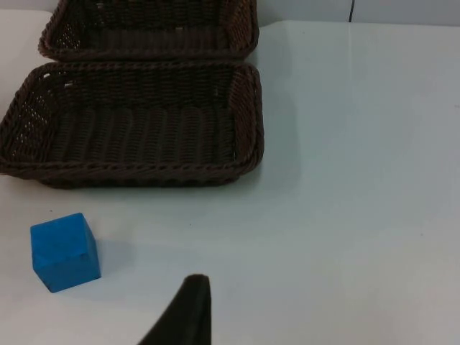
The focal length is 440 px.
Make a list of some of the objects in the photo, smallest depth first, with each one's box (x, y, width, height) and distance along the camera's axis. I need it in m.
- blue cube: [31, 213, 70, 80], 0.403 m
- dark brown wicker basket: [0, 61, 264, 127], 0.573 m
- dark brown wicker basket: [39, 0, 220, 62], 0.673 m

